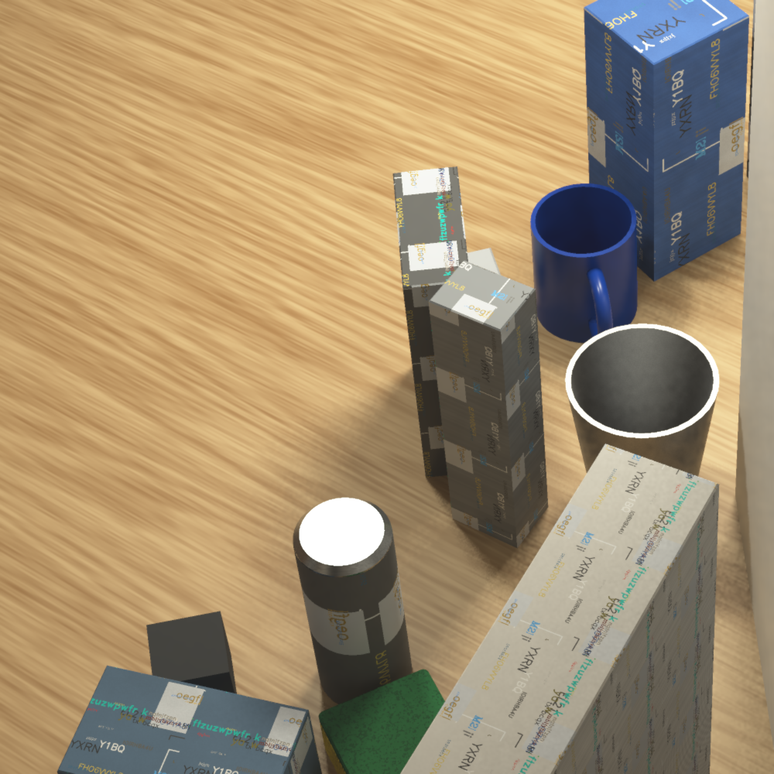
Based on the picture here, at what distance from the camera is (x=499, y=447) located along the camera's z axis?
1.261 m

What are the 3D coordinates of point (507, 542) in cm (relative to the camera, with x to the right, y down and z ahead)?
(7.2, 9.2, 132.6)

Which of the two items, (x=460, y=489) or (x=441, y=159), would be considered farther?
(x=441, y=159)

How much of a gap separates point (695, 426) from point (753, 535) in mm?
69

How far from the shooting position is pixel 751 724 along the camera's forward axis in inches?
48.39

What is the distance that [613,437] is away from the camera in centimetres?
124.7

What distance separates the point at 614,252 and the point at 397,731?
1.135 feet

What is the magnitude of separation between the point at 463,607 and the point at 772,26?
1.425 feet

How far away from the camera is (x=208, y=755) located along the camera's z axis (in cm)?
116.7

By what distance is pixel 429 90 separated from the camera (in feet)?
5.274

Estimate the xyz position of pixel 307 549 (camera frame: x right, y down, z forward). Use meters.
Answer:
(-0.042, 0.085, 1.169)

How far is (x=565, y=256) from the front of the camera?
1375 mm

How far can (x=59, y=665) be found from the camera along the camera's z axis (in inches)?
51.11

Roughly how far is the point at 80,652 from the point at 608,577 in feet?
1.503

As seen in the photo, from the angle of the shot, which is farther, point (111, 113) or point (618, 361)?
point (111, 113)

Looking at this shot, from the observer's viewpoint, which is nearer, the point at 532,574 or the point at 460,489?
the point at 532,574

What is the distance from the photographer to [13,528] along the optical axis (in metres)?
1.370
